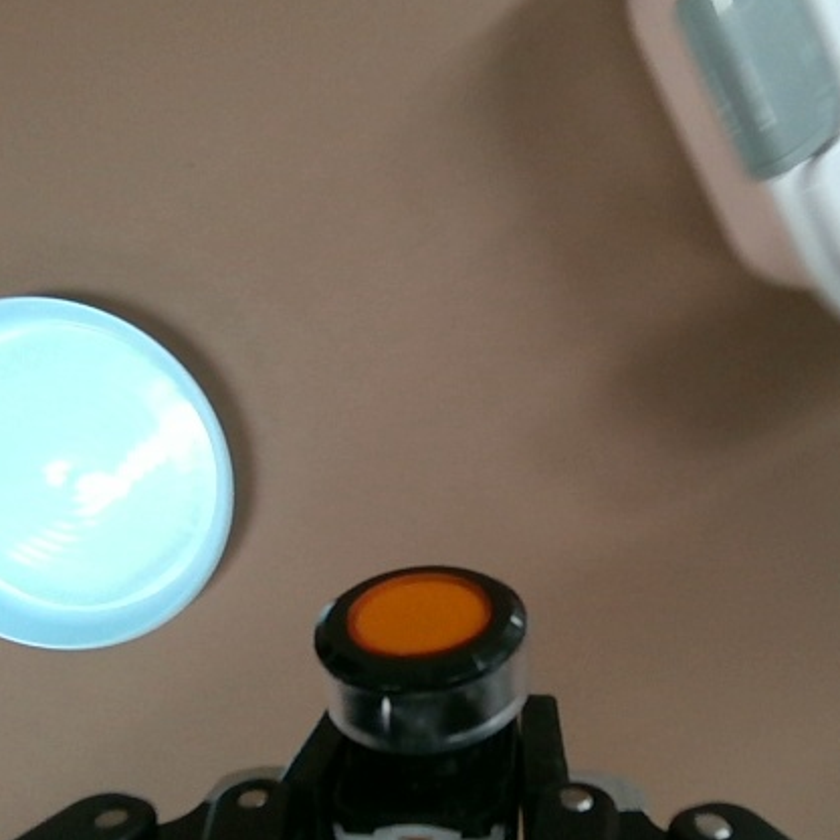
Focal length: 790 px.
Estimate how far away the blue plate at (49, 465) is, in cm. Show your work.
Physical size ~ 18.4 cm
Edge pixels: (48, 299), (48, 647)
Size in the image = 647 - 299 = 348 px
Depth = focal length * physical size / size in the image = 790 * 18.4 / 348 = 41.8 cm
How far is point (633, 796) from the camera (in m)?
0.46
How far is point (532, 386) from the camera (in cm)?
41.6
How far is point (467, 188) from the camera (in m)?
0.40
